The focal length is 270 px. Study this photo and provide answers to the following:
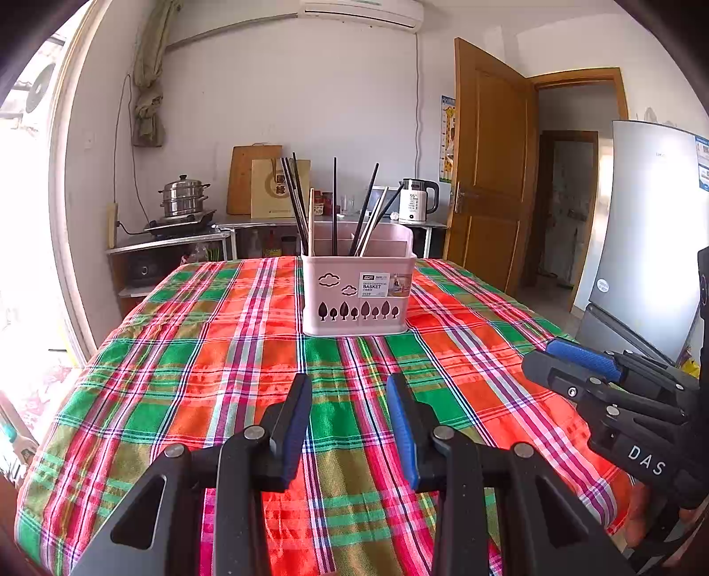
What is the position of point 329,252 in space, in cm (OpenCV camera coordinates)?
(-2.9, -7.7, 36.1)

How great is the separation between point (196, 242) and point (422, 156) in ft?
4.961

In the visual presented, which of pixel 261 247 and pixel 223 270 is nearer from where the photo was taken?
pixel 223 270

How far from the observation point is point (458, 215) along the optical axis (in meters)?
1.385

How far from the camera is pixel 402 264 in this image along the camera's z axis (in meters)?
0.338

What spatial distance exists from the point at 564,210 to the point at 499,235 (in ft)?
7.983

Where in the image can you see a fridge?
(642, 231)

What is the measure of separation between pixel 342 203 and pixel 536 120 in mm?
1611

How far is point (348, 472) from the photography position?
185 mm

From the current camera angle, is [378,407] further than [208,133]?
No

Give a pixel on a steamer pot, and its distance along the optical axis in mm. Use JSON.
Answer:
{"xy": [184, 195], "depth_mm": 1122}

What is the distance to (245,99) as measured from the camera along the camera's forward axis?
121.2cm

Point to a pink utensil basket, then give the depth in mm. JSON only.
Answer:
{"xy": [356, 294], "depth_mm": 350}

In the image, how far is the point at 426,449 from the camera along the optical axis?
0.073 metres

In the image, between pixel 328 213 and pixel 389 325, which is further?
pixel 328 213

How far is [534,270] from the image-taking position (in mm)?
2838

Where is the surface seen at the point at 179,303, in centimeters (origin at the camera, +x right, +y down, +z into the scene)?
(-31.1, -1.3, 42.3)

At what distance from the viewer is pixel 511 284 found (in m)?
1.809

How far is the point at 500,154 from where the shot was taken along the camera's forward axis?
1.301 meters

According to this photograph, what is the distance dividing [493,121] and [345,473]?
6.010ft
